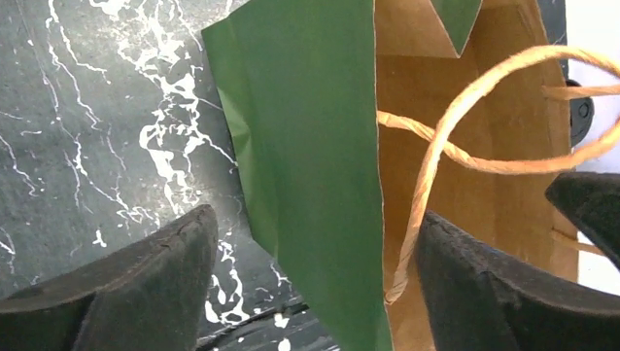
The depth of point (207, 236) is 141 millimeters.
When point (607, 168) and point (511, 18) are compared by camera distance, the farther is point (607, 168).
Along the camera's viewing axis, point (545, 93) is 182 millimeters out.
The camera is separated from point (359, 2) by 137 millimeters.
Of the two, point (486, 225) and point (111, 326), the one nearest the camera is point (111, 326).
The direct distance between point (359, 2) and point (111, 326) works out to 116 millimeters.
